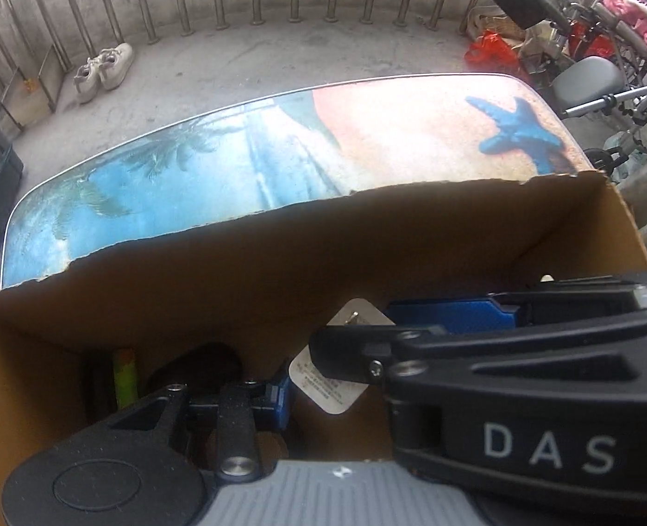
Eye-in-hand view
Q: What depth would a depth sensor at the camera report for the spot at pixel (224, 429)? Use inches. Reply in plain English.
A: In this image, the depth of the spot at pixel (224, 429) is roughly 2.9 inches.
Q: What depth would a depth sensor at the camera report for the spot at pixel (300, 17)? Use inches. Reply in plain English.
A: In this image, the depth of the spot at pixel (300, 17) is roughly 44.6 inches.
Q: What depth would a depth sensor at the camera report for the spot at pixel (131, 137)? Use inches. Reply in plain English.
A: In this image, the depth of the spot at pixel (131, 137) is roughly 33.8 inches.
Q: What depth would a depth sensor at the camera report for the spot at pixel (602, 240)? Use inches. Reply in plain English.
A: In this image, the depth of the spot at pixel (602, 240) is roughly 5.9 inches.
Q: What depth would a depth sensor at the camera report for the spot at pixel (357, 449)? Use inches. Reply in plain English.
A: In this image, the depth of the spot at pixel (357, 449) is roughly 6.6 inches.
